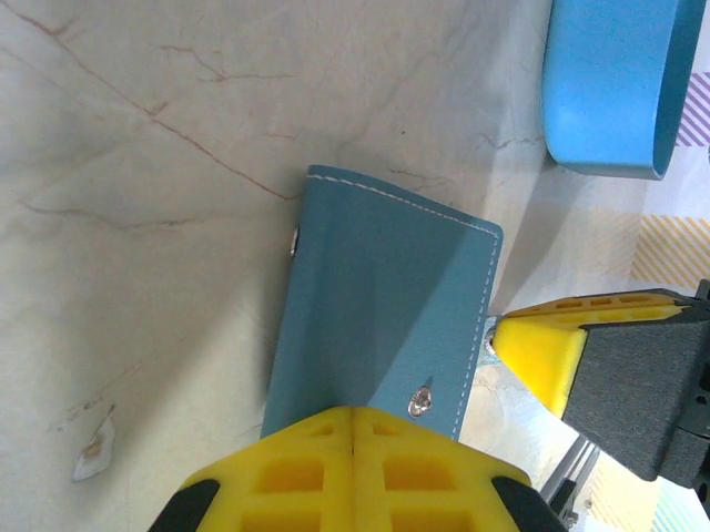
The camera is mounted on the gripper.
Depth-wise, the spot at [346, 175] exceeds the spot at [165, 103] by 2.0 centimeters.
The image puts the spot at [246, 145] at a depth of 7.9 centimeters.
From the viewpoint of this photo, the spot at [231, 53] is 7.4 centimeters away.
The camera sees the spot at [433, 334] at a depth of 11.6 centimeters.
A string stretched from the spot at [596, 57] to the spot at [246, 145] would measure 14.8 centimeters.
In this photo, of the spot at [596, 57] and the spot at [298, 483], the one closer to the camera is the spot at [298, 483].
